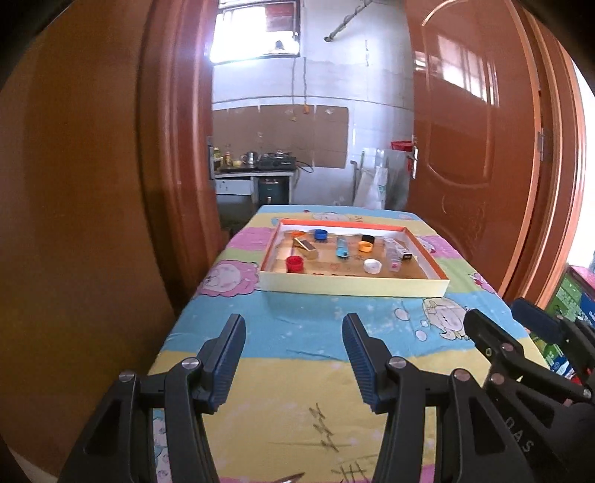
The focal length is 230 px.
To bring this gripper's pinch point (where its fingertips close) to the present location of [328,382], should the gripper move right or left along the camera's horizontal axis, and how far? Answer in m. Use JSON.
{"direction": "right", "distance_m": 0.033}

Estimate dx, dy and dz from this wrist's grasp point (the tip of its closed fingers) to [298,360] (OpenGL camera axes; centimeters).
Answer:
(0.3, -7.1, -9.3)

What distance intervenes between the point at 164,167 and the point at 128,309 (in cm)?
19.6

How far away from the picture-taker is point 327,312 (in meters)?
0.293

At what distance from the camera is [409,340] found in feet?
0.794

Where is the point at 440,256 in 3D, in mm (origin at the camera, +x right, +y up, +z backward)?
(327, 6, -441)

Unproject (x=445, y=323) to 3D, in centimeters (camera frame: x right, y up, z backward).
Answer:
(21.1, -9.1, -26.2)

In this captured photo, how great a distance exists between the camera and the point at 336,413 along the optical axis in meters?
0.168

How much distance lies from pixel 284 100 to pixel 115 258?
2.322 metres

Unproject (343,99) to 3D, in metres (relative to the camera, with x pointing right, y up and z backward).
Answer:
(0.478, 1.599, -1.837)

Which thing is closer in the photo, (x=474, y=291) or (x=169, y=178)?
(x=169, y=178)

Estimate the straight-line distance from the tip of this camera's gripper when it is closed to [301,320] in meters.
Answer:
0.154

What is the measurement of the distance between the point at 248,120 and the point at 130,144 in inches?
88.29

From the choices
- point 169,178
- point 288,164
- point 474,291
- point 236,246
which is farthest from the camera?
point 288,164

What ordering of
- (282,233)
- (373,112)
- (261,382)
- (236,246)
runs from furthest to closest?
(373,112) → (282,233) → (236,246) → (261,382)

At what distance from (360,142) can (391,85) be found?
772 millimetres

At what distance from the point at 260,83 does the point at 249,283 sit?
2.337 m

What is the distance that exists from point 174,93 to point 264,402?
39.3cm

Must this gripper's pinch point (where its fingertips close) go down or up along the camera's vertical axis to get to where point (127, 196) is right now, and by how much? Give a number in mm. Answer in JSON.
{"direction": "up", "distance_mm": 102}

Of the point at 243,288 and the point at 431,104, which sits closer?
the point at 243,288

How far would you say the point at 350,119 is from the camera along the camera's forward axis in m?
1.933

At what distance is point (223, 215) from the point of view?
2183mm

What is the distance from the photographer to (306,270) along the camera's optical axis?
0.381 meters

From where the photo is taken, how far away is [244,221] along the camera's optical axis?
214.4 centimetres

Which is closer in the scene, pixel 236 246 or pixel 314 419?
pixel 314 419

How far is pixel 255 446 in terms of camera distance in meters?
0.138

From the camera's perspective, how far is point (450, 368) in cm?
19.7
